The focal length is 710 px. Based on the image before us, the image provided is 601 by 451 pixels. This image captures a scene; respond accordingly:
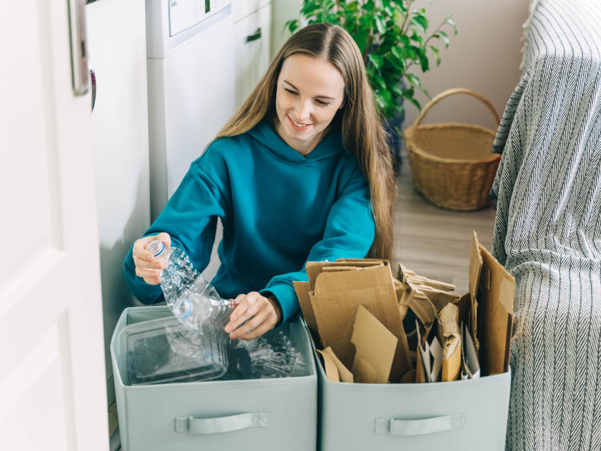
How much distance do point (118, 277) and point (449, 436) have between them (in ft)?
2.34

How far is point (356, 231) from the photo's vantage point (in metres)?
1.48

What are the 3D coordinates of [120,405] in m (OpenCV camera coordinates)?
(-0.31, 0.31, 1.22)

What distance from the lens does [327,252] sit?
1.44 m

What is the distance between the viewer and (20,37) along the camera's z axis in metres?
0.66

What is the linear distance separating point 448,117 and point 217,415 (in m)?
2.22

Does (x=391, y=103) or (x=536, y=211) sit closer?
(x=536, y=211)

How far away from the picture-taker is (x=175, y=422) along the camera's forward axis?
47.8 inches

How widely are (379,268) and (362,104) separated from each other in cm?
44

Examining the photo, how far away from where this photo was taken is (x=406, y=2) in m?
2.87

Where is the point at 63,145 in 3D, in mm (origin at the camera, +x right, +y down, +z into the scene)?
(-254, -85, 758)

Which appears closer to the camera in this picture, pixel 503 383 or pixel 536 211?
pixel 503 383

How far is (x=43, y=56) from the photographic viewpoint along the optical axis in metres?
0.70

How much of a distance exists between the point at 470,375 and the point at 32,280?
0.80 metres

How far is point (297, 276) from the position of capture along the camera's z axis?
1411mm

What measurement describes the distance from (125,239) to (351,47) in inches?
24.2

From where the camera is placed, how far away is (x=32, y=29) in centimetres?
67

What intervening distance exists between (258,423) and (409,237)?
1384mm

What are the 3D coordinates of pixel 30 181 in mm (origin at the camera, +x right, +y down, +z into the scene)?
(-269, -44, 708)

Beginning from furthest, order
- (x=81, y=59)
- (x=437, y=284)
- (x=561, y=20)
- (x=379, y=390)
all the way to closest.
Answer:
(x=561, y=20), (x=437, y=284), (x=379, y=390), (x=81, y=59)

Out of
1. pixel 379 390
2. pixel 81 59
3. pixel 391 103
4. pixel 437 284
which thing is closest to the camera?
pixel 81 59

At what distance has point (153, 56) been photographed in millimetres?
1507
